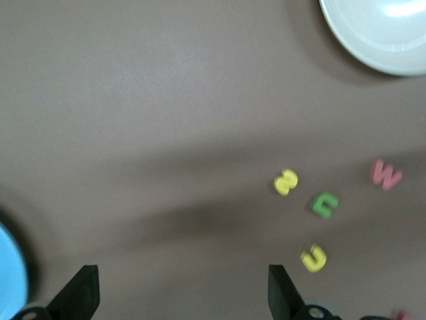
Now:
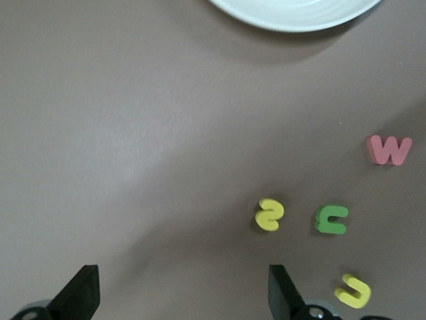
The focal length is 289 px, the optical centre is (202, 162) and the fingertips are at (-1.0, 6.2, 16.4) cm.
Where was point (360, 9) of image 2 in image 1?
[416, 70]
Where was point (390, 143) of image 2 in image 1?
[388, 169]
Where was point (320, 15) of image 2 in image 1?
[388, 62]
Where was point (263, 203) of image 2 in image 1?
[285, 171]
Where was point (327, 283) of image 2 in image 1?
[300, 245]
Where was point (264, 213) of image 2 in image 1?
[282, 180]
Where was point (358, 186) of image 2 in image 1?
[352, 190]
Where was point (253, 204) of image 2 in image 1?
[277, 170]
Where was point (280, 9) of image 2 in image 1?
[363, 42]
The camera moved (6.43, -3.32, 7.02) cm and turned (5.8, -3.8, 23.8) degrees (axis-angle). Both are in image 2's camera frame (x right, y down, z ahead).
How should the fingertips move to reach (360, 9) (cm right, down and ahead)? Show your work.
In image 1: (416, 70)
Lens distortion: small, but the shift is too small to rely on once the turn is undone
Depth ≈ 21.5 cm
Right of the camera ≈ 11.9 cm
Down from the camera ≈ -11.5 cm
Offset = (right, down, depth) - fingertips = (11.9, -11.5, 21.5) - (-1.0, 6.2, 16.4) = (12.9, -17.7, 5.1) cm
Between the fingers? no
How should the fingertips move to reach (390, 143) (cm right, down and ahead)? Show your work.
In image 1: (388, 169)
Lens distortion: small
Corrected for the turn = (388, 169) rotated by (-5.8, 3.8, -23.8) degrees = (407, 116)
Parallax in y = 116 - 143 = -27 px
Pixels from centre = 116 - 162 = -46 px
Depth = (focal length · move down - pixels from centre · move ahead) / parallax = (289 · (-3.32) - (-46) · 7.02) / (-27) = (-959.48 - (-322.92)) / (-27) = -636.56 / (-27) = 23.6 cm
Right of the camera ≈ 15.6 cm
Down from the camera ≈ -1.5 cm
Offset = (right, down, depth) - fingertips = (15.6, -1.5, 23.6) - (-1.0, 6.2, 16.4) = (16.6, -7.7, 7.2) cm
Between the fingers? no
